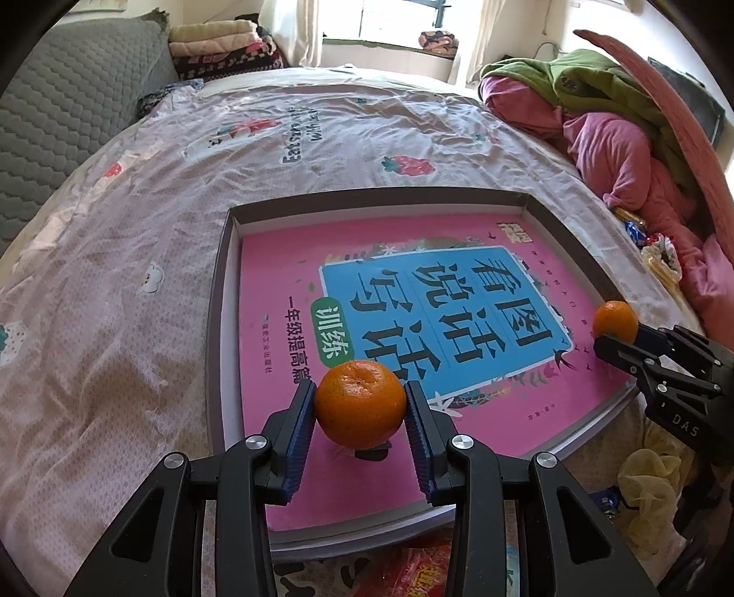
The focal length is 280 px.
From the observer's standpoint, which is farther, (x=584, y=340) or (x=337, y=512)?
(x=584, y=340)

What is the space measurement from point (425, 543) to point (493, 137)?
2.051ft

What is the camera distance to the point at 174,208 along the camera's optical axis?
22.5 cm

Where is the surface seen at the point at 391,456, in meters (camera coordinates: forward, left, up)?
(0.127, -0.014, -0.069)

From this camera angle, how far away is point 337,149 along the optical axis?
0.325 metres

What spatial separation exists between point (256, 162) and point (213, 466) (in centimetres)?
33.2

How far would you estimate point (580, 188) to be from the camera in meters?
0.348

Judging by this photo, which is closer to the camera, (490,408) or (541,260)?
(490,408)

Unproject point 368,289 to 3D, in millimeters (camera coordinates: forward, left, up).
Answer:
(192, -4, 17)

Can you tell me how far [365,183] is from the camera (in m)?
0.283

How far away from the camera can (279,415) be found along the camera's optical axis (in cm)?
9.6

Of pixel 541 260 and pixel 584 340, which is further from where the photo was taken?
pixel 541 260

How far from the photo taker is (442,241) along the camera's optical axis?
0.753ft

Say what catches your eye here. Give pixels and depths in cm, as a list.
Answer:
- shallow brown-rimmed tray [220, 294]: 15.2 cm
- pink book [285, 368]: 15.2 cm

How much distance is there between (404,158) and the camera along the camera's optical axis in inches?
13.12

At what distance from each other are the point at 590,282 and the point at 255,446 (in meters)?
0.286

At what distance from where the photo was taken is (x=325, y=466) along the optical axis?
12.2cm

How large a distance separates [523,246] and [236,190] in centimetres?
29.7
